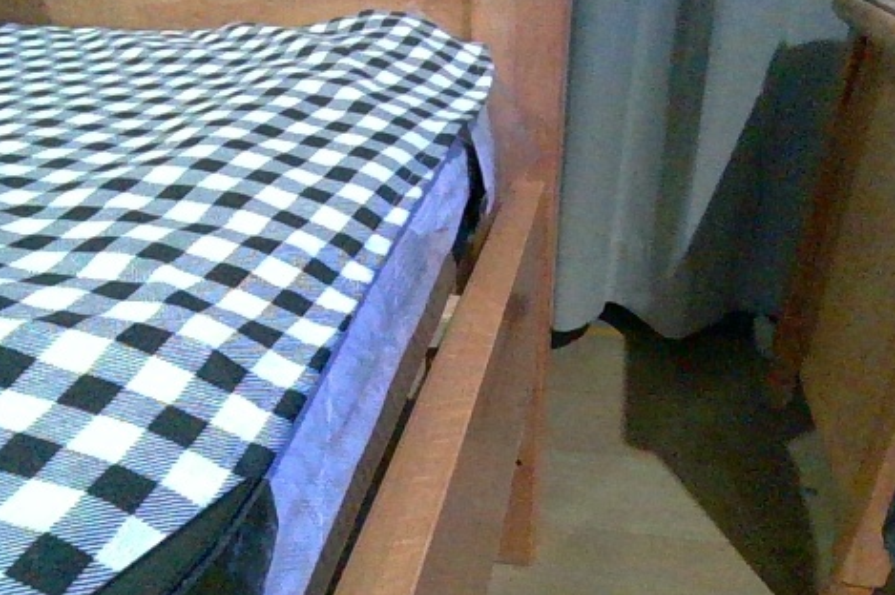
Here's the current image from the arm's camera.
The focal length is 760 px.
Query: Fingertips: closer than 26 cm to the checked cover located at <130, 264>? Return a boolean.
Result: True
